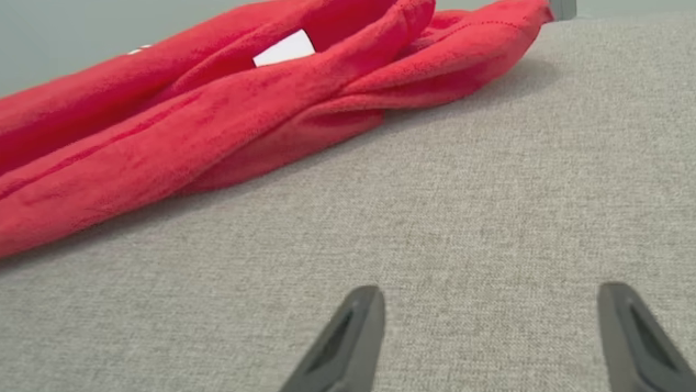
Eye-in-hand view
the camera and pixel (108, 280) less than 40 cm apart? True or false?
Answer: True.
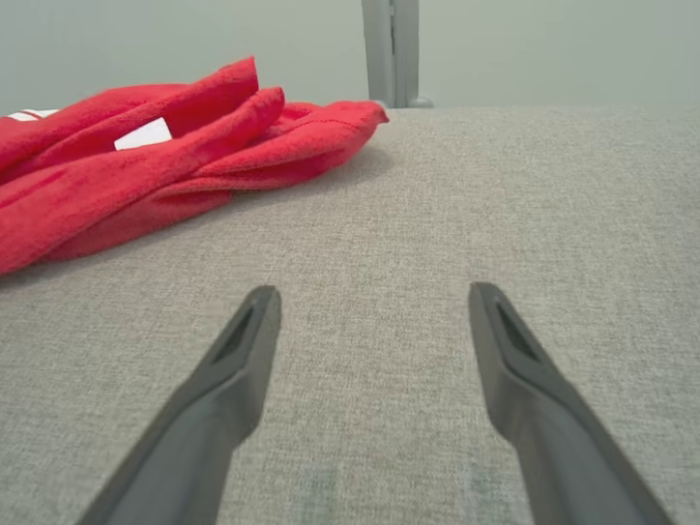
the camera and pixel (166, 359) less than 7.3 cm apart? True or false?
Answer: False.
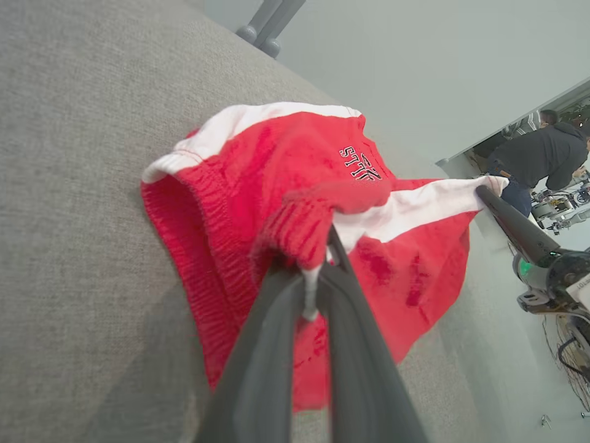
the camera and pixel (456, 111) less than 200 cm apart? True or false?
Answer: True.
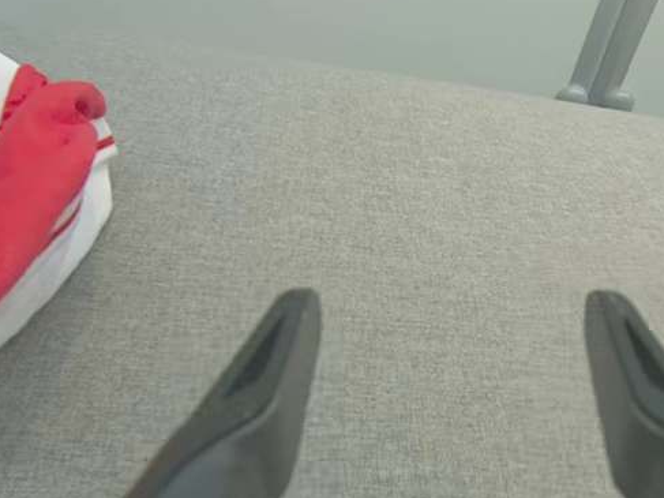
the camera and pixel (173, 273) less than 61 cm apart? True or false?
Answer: True.
